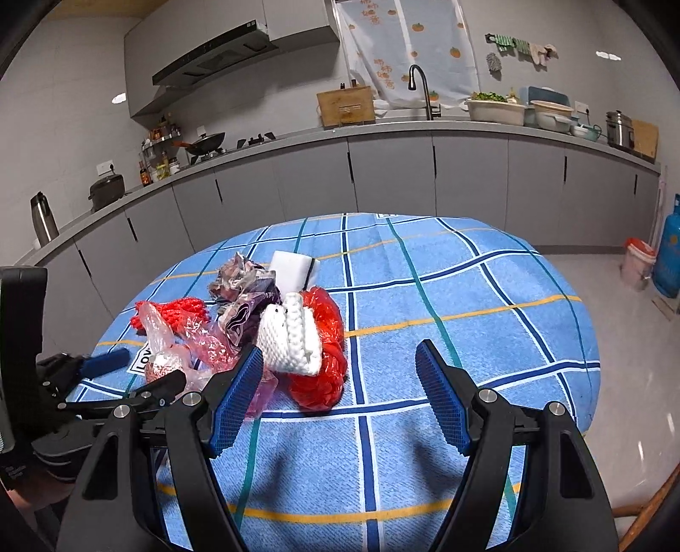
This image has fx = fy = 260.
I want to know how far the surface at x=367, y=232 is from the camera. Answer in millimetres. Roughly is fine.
Roughly 410 mm from the viewpoint.
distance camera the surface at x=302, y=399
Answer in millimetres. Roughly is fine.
161 mm.
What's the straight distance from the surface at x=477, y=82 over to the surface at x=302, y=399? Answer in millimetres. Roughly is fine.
Looks like 2098 mm.
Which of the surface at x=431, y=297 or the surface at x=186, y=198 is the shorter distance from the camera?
The surface at x=431, y=297 is closest.
